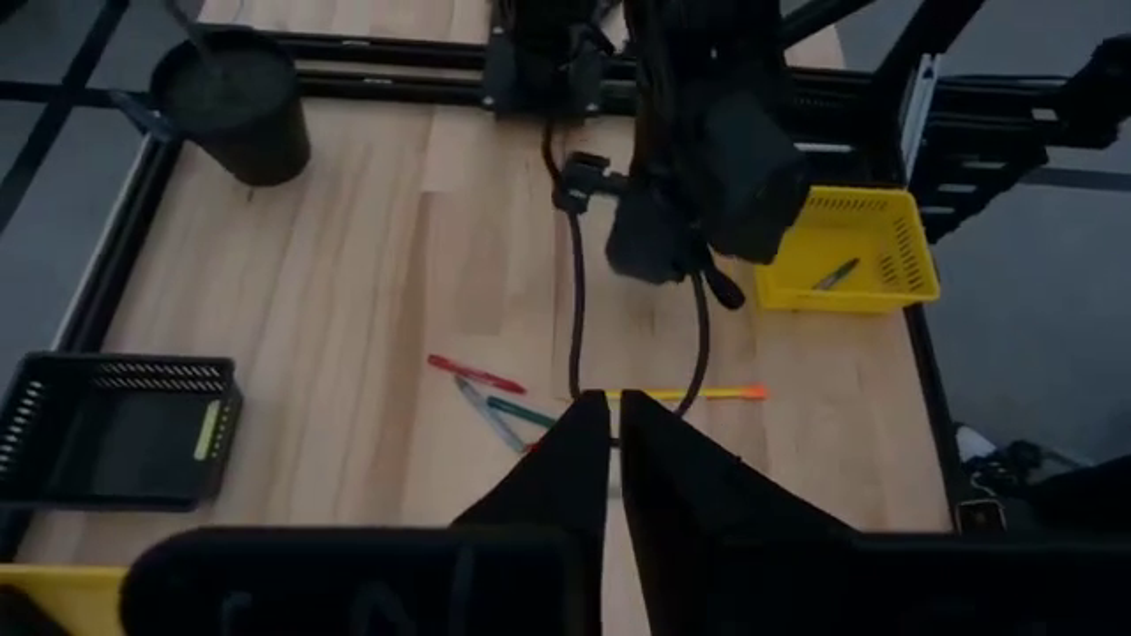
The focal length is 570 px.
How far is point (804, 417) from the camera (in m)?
0.497
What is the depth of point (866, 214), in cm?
55.0
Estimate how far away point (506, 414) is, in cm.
48.0
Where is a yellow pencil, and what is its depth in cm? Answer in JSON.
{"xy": [751, 391], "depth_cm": 49.8}
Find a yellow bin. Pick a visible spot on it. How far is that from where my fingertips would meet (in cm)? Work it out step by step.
Where the fingertips would meet: pixel (622, 423), depth ≈ 11.0 cm
Yellow bin: pixel (857, 221), depth ≈ 56.0 cm
Ahead = object depth − fingertip depth = 56.0 − 11.0 = 45.0 cm
Right of the fingertips ≈ 27.4 cm
Down from the fingertips ≈ -11.9 cm
Straight-line distance = √(ahead² + right² + down²) = √(45.0² + 27.4² + (-11.9)²) = 54.0 cm
